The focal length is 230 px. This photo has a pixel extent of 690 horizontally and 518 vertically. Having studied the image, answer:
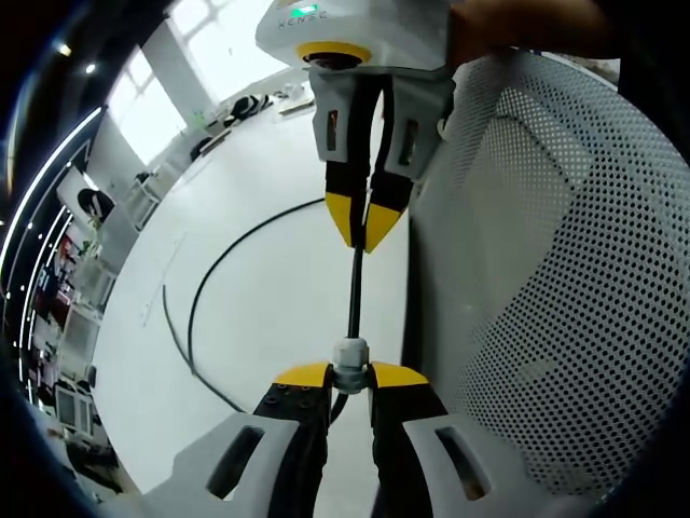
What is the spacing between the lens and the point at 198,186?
0.684 m

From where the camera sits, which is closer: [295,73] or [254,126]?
[254,126]

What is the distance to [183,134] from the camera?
2120 mm

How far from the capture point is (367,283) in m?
0.264

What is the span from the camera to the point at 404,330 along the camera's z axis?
0.222 meters

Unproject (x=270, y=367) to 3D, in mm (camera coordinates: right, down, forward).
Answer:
(-93, 127, 237)

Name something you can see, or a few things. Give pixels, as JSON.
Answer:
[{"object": "thin black cable", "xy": [355, 287]}, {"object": "small white plastic cable gland", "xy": [350, 356]}]

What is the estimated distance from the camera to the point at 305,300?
275 mm

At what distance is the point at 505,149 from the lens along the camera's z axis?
12.7cm

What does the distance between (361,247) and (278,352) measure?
0.565 ft

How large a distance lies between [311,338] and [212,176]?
73.0cm

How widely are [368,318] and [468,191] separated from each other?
0.164 m

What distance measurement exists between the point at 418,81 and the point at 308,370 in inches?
5.79

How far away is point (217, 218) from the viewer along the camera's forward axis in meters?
0.474

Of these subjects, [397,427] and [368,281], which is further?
[368,281]

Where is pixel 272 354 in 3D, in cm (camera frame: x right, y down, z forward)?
(-9.2, 11.3, 24.6)

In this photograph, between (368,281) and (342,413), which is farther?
(368,281)

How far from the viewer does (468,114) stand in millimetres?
153
